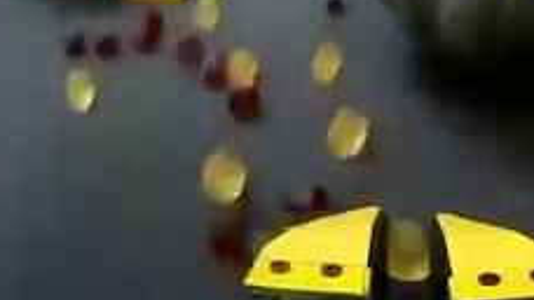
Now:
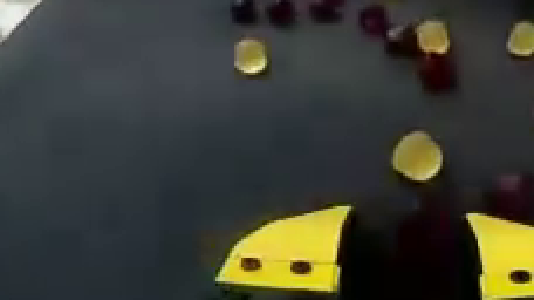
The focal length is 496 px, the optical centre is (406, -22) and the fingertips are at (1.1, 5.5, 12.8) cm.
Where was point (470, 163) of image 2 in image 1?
[272, 184]
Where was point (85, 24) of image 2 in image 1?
out of view
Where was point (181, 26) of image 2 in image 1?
[17, 62]
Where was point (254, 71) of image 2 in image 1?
[83, 103]
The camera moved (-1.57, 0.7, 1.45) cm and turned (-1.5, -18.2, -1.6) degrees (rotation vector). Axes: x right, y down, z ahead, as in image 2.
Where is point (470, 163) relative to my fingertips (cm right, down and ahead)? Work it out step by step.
In image 1: (272, 184)
Lens distortion: too large to triangulate
Depth ≈ 14.4 cm
Right of the camera ≈ 1.9 cm
Down from the camera ≈ 5.7 cm
Offset = (right, down, depth) - fingertips = (1.9, 5.7, 14.4) - (1.1, 5.5, 12.8) = (0.8, 0.2, 1.6) cm
If I closed now, would that point be between the fingertips? no
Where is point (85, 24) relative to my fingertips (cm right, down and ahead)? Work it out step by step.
In image 1: out of view, so can't triangulate
Depth ≈ 23.3 cm
Right of the camera ≈ -17.9 cm
Down from the camera ≈ 2.5 cm
Offset = (right, down, depth) - fingertips = (-17.9, 2.5, 23.3) - (1.1, 5.5, 12.8) = (-19.0, -3.0, 10.5) cm
If I closed now, would that point be between the fingertips? no
